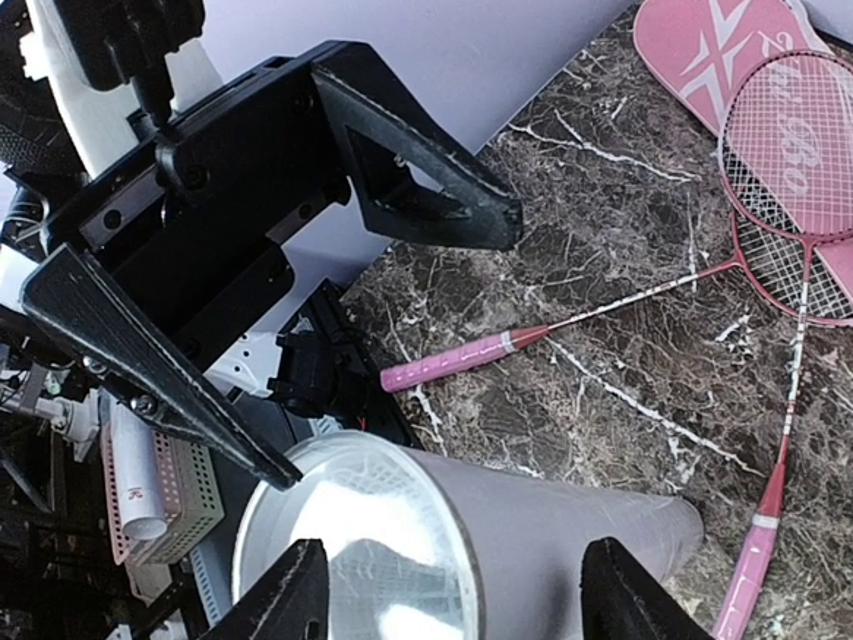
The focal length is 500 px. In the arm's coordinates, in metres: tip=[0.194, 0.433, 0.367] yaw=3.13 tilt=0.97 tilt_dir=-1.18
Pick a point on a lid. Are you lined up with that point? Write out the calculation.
Lid: at (404, 588)
Where the gripper would land if it went straight down: (456, 564)
Gap right in the picture ≈ -0.008 m
Gap up in the picture ≈ -0.004 m
Picture right, in the arm's axes = (cos(yaw), sin(yaw)) = (cos(3.13), sin(3.13)) = (-1.000, 0.012)
Picture up, in the arm's axes = (-sin(yaw), cos(yaw)) = (-0.012, -1.000)
Move = gap right · picture right + gap up · picture up = -0.008 · (-1.000, 0.012) + (-0.004) · (-0.012, -1.000) = (0.008, 0.004) m
New position = tip + move = (0.194, 0.433) + (0.008, 0.004) = (0.202, 0.437) m
Distance to move = √(0.008² + 0.004²) = 0.009 m
Lined up (within 0.02 m)? 0.009 < 0.02, so yes
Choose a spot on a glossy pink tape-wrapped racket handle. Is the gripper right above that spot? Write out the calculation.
Glossy pink tape-wrapped racket handle: at (758, 544)
Where the gripper would land if it went straight down: (456, 564)
Gap right in the picture ≈ 0.076 m
Gap up in the picture ≈ -0.030 m, ignoring height (the point only appears above the landing spot because of the viewpoint)
Picture right, in the arm's axes = (cos(yaw), sin(yaw)) = (cos(3.13), sin(3.13)) = (-1.000, 0.012)
Picture up, in the arm's axes = (-sin(yaw), cos(yaw)) = (-0.012, -1.000)
Move = gap right · picture right + gap up · picture up = 0.076 · (-1.000, 0.012) + (-0.030) · (-0.012, -1.000) = (-0.076, 0.031) m
New position = tip + move = (0.194, 0.433) + (-0.076, 0.031) = (0.118, 0.464) m
Distance to move = √((-0.076)² + 0.031²) = 0.082 m
Lined up (within 0.02 m)? 0.082 ≥ 0.02, so no
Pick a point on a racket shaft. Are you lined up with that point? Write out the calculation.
Racket shaft: at (489, 349)
Where the gripper would land if it went straight down: (456, 564)
Gap right in the picture ≈ -0.166 m, ignoring height (the point only appears right of the landing spot because of the viewpoint)
Gap up in the picture ≈ 0.188 m
Picture right, in the arm's axes = (cos(yaw), sin(yaw)) = (cos(3.13), sin(3.13)) = (-1.000, 0.012)
Picture up, in the arm's axes = (-sin(yaw), cos(yaw)) = (-0.012, -1.000)
Move = gap right · picture right + gap up · picture up = -0.166 · (-1.000, 0.012) + 0.188 · (-0.012, -1.000) = (0.164, -0.190) m
New position = tip + move = (0.194, 0.433) + (0.164, -0.190) = (0.358, 0.243) m
Distance to move = √(0.164² + (-0.190)²) = 0.251 m
Lined up (within 0.02 m)? 0.251 ≥ 0.02, so no
